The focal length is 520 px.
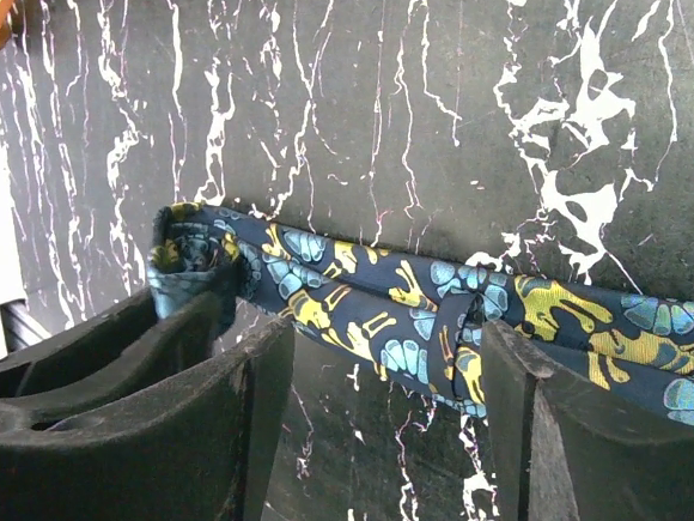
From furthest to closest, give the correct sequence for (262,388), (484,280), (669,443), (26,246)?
1. (26,246)
2. (484,280)
3. (262,388)
4. (669,443)

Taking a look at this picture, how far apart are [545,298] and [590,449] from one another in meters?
0.128

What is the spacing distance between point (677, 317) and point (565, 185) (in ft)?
0.192

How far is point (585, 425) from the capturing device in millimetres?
67

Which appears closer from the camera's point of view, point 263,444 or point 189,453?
point 189,453

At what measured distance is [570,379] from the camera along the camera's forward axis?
0.304 feet

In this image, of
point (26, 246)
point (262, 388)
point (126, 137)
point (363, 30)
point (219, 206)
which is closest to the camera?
point (262, 388)

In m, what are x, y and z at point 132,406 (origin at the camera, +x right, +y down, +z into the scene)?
(-0.034, 0.024, 0.088)

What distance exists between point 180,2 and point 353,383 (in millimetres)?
241

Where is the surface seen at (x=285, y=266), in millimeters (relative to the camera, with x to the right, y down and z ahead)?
(-31, 3, 272)

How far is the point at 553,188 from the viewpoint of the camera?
181 mm

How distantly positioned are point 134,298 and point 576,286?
0.676 feet

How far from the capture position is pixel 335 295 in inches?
9.68

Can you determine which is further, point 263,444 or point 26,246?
point 26,246

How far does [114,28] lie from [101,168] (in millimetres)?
109

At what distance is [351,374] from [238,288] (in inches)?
3.09

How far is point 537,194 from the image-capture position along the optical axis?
0.610 ft

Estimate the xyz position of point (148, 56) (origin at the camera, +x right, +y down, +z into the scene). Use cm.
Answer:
(-12.6, -13.1, 35.2)

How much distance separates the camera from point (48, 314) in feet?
1.948

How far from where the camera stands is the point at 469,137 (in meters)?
0.201

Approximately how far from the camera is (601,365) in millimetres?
159

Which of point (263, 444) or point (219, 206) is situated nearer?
point (263, 444)

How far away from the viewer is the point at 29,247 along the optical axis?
58.7 cm
